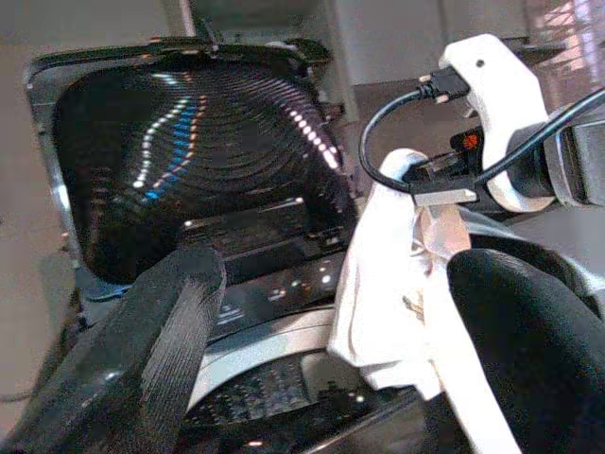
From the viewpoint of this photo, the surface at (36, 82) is 0.513 m away.
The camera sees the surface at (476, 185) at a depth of 0.247 m.
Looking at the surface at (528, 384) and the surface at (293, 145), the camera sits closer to the surface at (528, 384).
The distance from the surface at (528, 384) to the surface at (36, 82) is 0.637 m.
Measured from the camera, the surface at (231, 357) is 0.598 m away.
